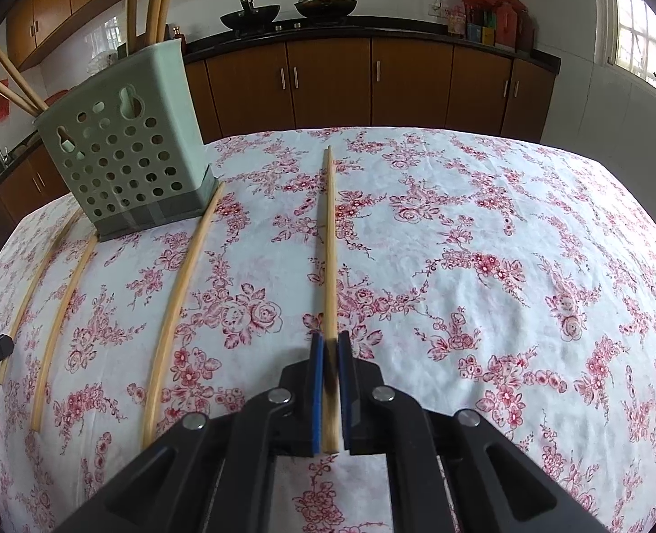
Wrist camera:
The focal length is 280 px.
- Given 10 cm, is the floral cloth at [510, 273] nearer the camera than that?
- No
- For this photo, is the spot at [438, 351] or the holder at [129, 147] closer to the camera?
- The spot at [438, 351]
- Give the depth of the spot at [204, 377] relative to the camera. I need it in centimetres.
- Around 12.1 cm
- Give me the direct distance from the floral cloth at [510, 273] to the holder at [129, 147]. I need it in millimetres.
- Around 282 mm
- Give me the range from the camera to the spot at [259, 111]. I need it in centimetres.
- Around 116.5 cm
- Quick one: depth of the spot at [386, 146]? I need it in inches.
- Around 10.8 in
